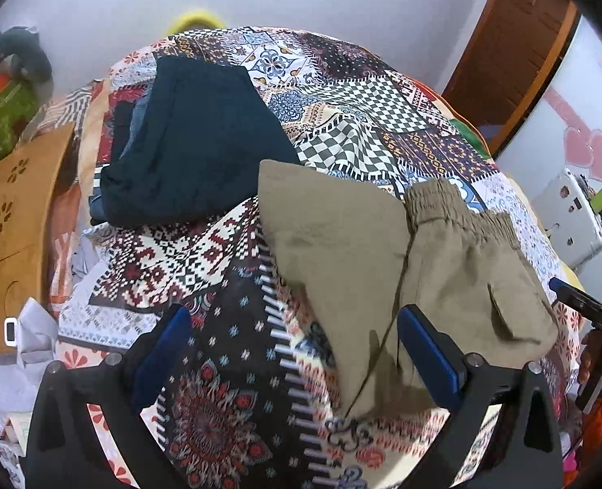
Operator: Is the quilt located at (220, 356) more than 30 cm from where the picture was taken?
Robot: no
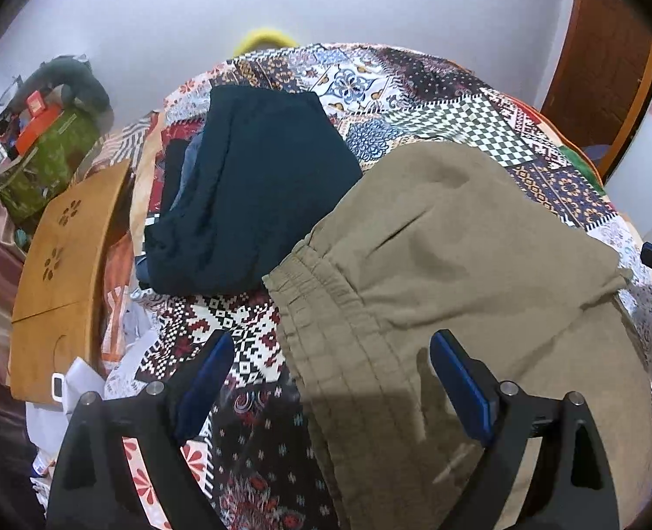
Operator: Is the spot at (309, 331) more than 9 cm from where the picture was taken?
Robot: yes
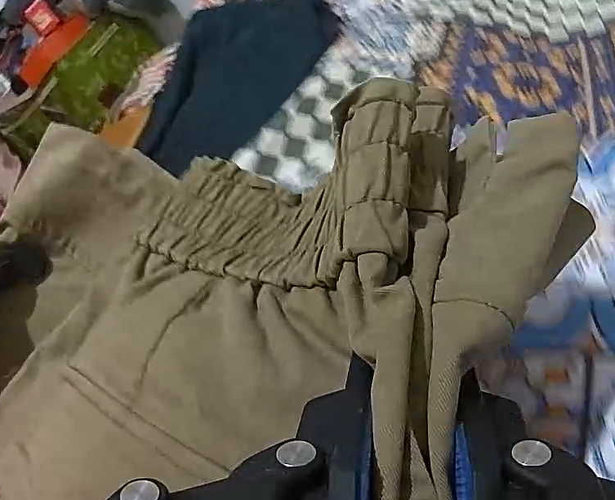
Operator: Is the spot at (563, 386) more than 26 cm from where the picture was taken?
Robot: no
